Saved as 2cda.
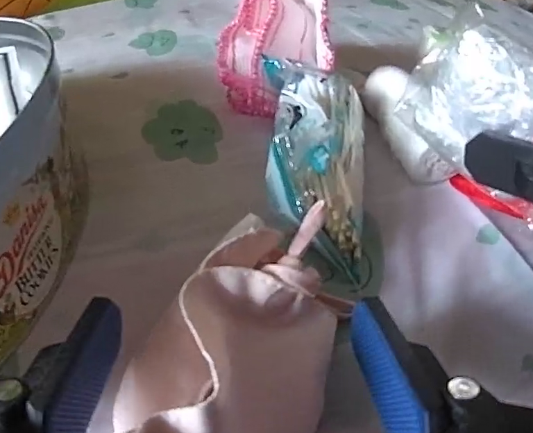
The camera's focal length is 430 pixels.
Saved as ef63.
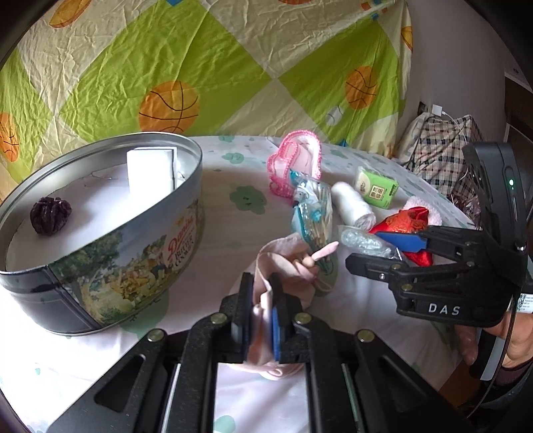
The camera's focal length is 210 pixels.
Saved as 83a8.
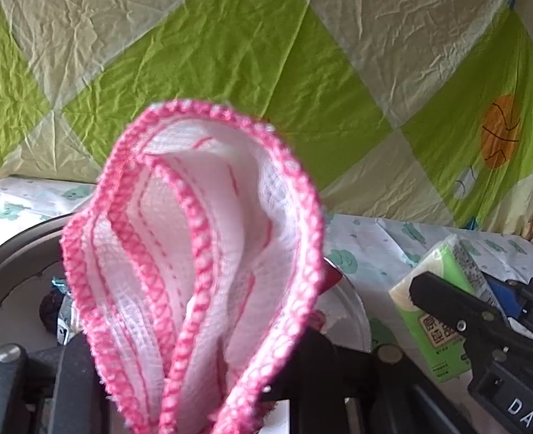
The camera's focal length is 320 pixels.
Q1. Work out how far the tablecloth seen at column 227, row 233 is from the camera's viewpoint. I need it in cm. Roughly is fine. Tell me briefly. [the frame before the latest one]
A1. Roughly 19 cm.

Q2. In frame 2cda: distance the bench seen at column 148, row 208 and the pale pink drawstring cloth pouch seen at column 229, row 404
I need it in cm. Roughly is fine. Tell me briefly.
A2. Around 12 cm.

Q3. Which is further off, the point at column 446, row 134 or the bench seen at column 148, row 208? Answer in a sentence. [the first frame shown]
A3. The bench seen at column 148, row 208 is more distant.

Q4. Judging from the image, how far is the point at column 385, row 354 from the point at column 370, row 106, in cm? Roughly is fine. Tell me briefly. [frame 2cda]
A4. ~17 cm

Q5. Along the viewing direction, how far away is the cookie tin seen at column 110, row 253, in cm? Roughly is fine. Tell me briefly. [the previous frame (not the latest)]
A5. 8 cm.

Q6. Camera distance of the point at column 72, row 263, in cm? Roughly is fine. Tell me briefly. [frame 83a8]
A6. About 6 cm.

